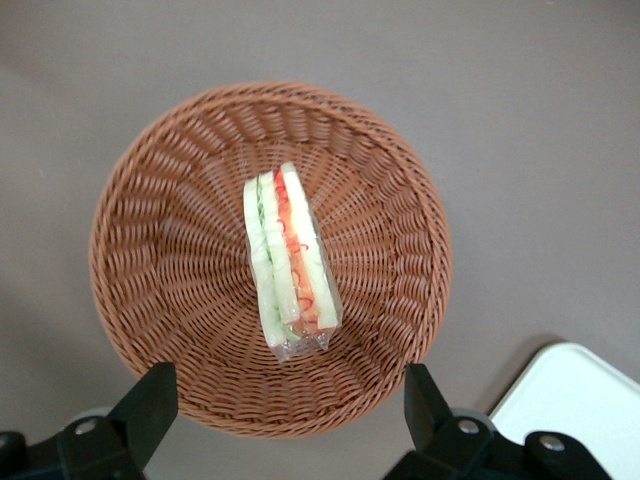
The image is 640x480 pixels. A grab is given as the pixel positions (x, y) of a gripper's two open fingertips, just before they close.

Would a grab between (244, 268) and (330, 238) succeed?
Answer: Yes

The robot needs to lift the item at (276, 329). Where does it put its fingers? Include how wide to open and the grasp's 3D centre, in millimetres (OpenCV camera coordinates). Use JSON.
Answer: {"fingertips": [[238, 273], [338, 240]], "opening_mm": 74, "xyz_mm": [-24, 8, 272]}

